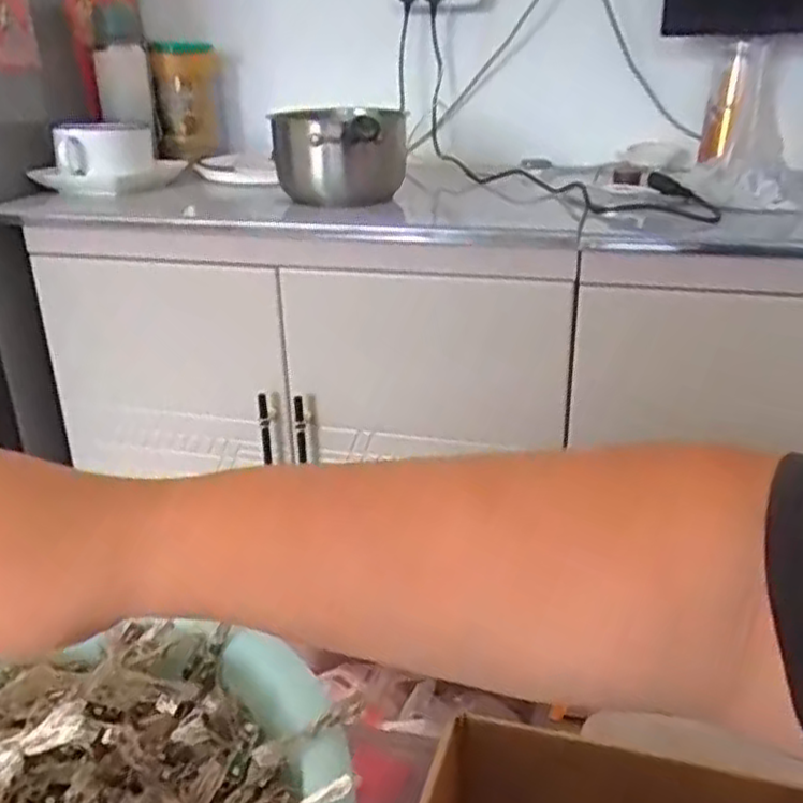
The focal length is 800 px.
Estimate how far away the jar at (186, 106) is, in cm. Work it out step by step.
Opposite edges: (183, 42), (190, 158)
Actual span: about 20.3 cm
Apparent span = sqrt((190 - 183)^2 + (158 - 42)^2) = 116 px
Depth = focal length * actual span / apparent span = 800 * 20.3 / 116 = 140.0 cm
